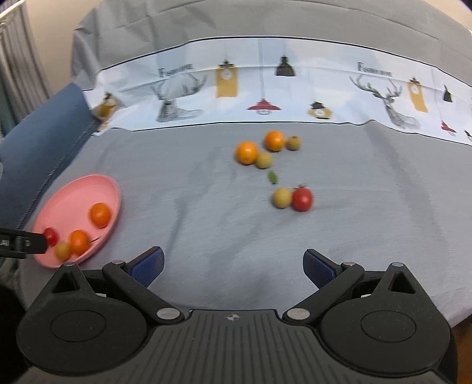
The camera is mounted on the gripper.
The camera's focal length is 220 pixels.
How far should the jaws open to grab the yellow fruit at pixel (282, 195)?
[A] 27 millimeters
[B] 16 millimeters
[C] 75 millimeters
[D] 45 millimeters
A
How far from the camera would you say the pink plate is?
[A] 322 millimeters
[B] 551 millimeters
A
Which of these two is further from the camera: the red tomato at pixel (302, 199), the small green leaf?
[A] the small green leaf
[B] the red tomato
A
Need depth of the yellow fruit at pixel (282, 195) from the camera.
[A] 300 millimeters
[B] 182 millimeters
A
